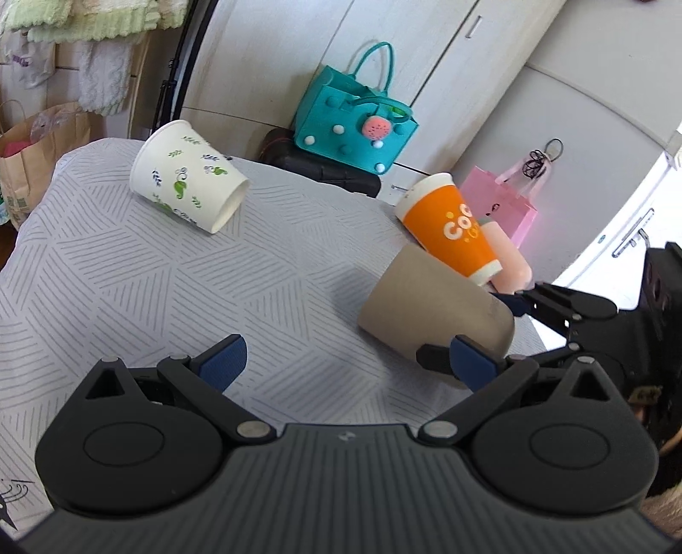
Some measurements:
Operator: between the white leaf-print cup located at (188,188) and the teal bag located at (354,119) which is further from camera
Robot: the teal bag
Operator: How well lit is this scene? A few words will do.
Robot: Bright and evenly lit
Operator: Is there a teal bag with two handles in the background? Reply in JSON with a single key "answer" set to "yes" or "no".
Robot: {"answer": "yes"}
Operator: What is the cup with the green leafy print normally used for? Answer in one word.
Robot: Drinking
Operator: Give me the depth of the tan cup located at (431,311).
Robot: 7.9 inches
